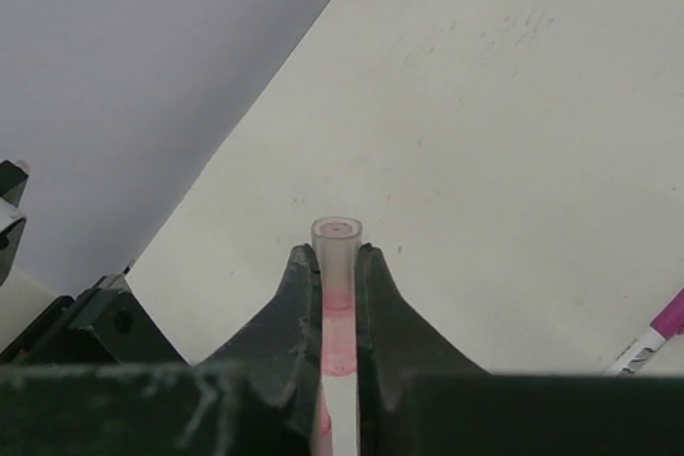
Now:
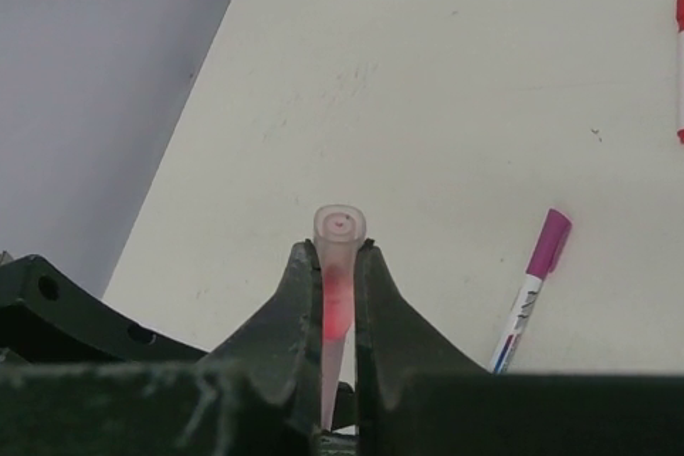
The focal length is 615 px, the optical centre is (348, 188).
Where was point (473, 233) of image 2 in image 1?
[602, 254]
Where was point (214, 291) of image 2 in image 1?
[310, 207]
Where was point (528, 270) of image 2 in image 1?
[653, 323]
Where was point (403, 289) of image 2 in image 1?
[504, 283]
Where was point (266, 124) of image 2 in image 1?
[411, 47]
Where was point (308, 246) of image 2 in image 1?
on the gripper
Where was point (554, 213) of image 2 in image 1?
out of view
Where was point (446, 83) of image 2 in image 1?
[628, 67]
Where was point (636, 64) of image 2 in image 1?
out of view
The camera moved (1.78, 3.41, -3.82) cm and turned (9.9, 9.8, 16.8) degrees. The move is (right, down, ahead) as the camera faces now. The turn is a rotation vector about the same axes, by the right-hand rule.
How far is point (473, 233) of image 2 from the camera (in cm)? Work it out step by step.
In image 1: (602, 254)
Lens distortion: small
Without the rotation = (602, 254) rotated by (-9.9, -9.8, -16.8) degrees = (514, 296)
Parallax in y = 296 - 233 = 63 px
Pixels from centre = 296 - 188 = 108 px
Depth = (focal length * move down - pixels from centre * move ahead) / parallax = (615 * 3.41 - 108 * (-3.82)) / 63 = (2097.15 - (-412.56)) / 63 = 2509.71 / 63 = 39.8 cm
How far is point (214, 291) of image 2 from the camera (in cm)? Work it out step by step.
In image 1: (310, 207)
Lens distortion: small
Without the rotation = (310, 207) rotated by (-9.9, -9.8, -16.8) degrees = (225, 342)
Parallax in y = 342 - 291 = 51 px
Pixels from centre = 342 - 188 = 154 px
Depth = (focal length * move down - pixels from centre * move ahead) / parallax = (615 * 3.41 - 154 * (-3.82)) / 51 = (2097.15 - (-588.28)) / 51 = 2685.43 / 51 = 52.7 cm
